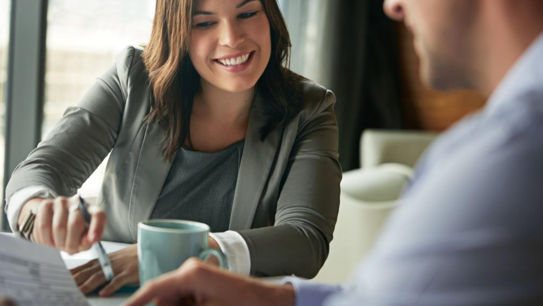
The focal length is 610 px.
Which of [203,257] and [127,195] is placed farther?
[127,195]

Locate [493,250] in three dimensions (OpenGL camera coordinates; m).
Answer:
(0.15, -0.06, -0.41)

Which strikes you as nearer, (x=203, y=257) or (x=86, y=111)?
(x=203, y=257)

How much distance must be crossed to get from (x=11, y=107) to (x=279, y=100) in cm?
141

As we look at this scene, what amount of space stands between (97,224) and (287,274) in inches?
15.7

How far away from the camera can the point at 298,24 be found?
13.5ft

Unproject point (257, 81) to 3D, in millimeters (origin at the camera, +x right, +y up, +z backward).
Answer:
(-36, 188, -1625)

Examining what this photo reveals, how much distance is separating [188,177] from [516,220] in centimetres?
114

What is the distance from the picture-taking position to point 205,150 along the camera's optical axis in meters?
1.55

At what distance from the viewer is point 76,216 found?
919 millimetres

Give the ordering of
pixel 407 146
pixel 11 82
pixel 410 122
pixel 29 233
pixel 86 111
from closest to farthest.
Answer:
pixel 29 233, pixel 86 111, pixel 11 82, pixel 407 146, pixel 410 122

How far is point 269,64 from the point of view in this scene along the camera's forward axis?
1.63 meters

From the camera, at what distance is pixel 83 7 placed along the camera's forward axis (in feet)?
9.17

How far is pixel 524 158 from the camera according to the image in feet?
1.36

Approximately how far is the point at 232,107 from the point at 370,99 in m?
3.12

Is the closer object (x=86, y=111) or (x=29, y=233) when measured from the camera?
(x=29, y=233)

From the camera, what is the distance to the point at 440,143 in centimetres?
50

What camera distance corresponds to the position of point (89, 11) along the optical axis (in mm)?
2838

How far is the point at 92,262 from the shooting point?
96 cm

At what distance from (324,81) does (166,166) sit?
110 inches

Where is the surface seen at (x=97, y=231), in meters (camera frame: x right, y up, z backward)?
(-0.26, -0.12, -0.89)

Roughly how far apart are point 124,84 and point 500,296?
1.26 m

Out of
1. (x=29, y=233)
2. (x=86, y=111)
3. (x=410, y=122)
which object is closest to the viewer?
(x=29, y=233)
